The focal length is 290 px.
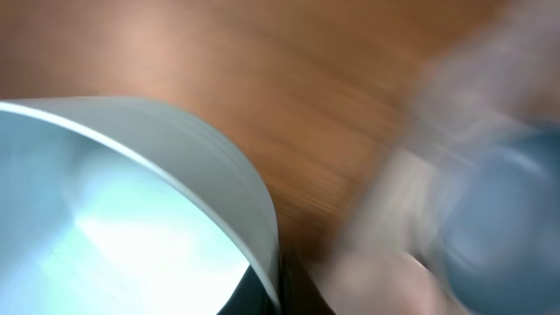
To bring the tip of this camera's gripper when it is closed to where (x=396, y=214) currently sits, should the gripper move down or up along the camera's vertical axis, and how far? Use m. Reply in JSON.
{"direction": "down", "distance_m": 0.033}

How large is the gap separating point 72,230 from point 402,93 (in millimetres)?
325

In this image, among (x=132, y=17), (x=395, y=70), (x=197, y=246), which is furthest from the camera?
(x=395, y=70)

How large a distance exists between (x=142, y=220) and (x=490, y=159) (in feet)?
1.25

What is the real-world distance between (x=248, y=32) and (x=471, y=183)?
312mm

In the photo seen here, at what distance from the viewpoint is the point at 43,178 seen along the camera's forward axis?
11.5 centimetres

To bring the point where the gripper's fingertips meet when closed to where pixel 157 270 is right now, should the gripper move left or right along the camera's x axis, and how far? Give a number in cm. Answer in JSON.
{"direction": "left", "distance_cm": 5.7}

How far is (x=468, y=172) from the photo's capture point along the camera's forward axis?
1.105 ft

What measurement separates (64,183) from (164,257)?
0.05 meters

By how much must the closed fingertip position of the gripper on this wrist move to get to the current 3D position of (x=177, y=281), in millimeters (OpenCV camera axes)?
(-48, 24, 37)

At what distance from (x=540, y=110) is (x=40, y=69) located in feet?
1.75

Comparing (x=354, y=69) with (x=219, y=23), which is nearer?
(x=219, y=23)

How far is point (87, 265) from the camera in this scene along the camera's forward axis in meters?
0.13

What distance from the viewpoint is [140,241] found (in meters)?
0.13

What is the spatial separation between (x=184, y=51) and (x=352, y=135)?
0.664 feet

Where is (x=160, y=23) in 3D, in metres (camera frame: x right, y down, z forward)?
(-0.124, -0.139, 0.290)

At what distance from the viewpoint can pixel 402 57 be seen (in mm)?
324

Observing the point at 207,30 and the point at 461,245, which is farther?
the point at 461,245

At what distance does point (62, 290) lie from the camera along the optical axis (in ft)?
0.39

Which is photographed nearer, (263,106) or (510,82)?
(263,106)

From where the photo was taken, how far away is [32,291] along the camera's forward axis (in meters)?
0.11

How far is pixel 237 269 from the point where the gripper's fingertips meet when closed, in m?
0.04

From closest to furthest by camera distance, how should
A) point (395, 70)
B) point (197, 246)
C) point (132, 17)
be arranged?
point (197, 246) → point (132, 17) → point (395, 70)

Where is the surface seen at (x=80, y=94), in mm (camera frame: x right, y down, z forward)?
(-203, -64, 285)

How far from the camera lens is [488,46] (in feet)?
1.09

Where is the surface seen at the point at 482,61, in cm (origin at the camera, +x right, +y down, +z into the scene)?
(23.8, -11.4, 33.2)

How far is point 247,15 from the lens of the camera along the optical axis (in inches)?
11.82
